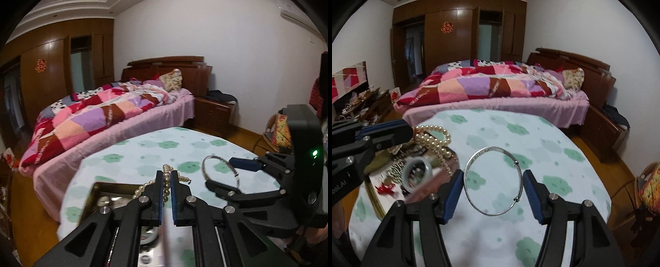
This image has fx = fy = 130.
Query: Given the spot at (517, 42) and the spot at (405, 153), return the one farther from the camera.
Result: the spot at (517, 42)
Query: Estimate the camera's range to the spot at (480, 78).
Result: 915 millimeters
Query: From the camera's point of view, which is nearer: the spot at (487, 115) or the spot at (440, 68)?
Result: the spot at (487, 115)
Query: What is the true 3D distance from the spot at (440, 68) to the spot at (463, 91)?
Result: 1120 millimeters
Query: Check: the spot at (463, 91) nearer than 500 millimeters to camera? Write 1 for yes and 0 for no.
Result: 0
